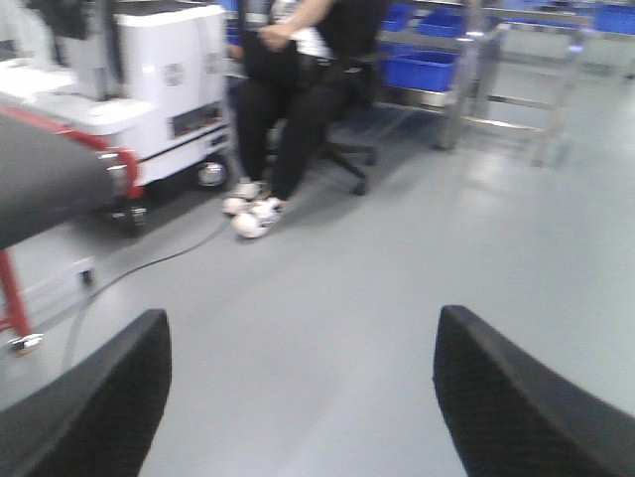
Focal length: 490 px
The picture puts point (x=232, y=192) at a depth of 238cm.
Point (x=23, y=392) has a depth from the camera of 134cm.
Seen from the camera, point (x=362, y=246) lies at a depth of 199cm.
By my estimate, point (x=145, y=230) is 207cm from the camera.
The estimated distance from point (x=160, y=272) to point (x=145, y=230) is 32cm.
